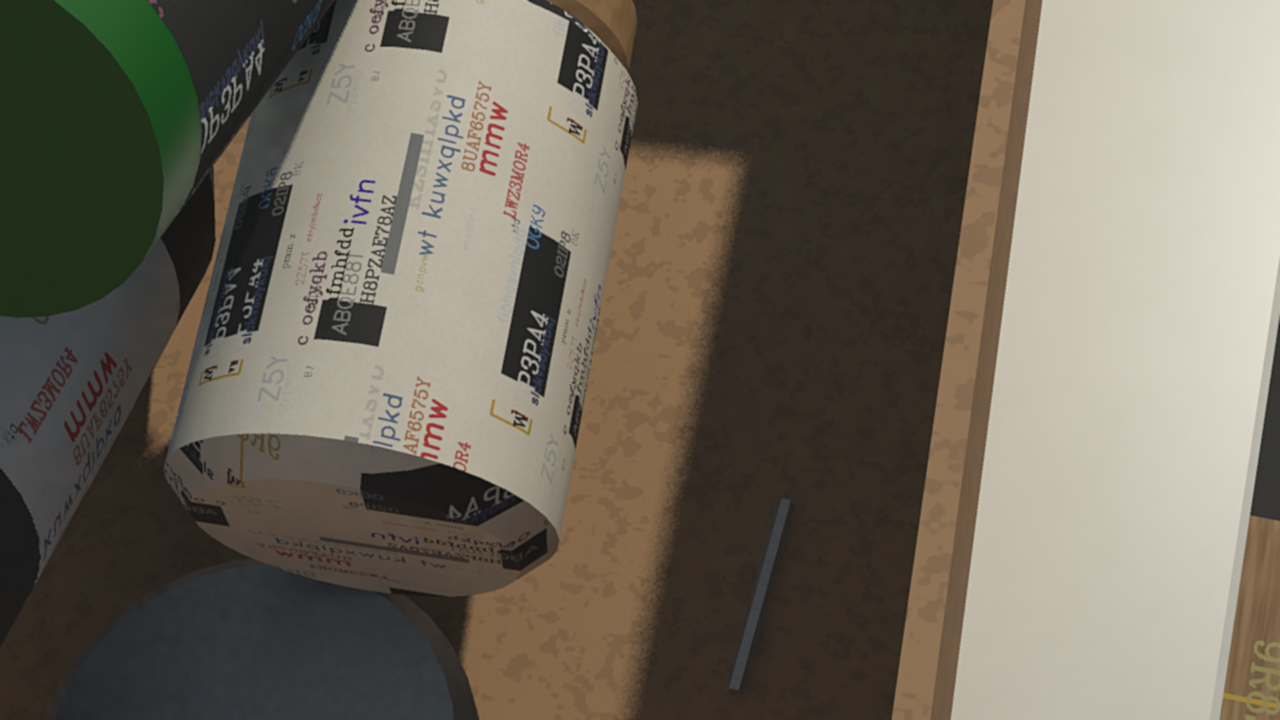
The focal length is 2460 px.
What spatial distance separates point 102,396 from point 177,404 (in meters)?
0.08

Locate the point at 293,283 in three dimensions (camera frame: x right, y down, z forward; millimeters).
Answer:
(-60, -13, 429)

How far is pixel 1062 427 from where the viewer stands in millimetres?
528

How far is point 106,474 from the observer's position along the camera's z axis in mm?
534

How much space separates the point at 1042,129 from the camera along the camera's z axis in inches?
22.50

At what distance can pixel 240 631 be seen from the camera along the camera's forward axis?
47.2 centimetres

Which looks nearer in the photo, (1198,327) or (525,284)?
(525,284)

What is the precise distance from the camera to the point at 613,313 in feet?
1.80

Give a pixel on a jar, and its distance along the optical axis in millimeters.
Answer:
(411,294), 425 millimeters

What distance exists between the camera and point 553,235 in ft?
1.45

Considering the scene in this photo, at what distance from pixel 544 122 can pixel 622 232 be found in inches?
4.53

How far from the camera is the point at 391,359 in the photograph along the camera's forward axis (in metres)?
0.42

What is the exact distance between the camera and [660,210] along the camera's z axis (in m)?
0.56

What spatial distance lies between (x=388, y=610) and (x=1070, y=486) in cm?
14.9

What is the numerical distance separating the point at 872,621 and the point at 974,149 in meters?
0.17

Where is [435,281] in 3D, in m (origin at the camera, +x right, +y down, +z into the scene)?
(-0.036, -0.014, 0.427)

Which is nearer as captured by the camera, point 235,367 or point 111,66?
point 111,66

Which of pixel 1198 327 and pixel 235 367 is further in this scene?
pixel 1198 327
